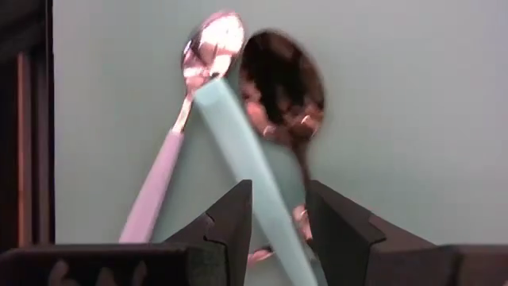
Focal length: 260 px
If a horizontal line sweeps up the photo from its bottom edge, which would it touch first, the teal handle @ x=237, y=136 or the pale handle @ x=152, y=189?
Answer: the pale handle
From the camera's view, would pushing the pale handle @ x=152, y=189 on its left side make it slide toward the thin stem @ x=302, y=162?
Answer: yes
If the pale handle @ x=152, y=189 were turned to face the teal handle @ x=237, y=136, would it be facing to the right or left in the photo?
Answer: right
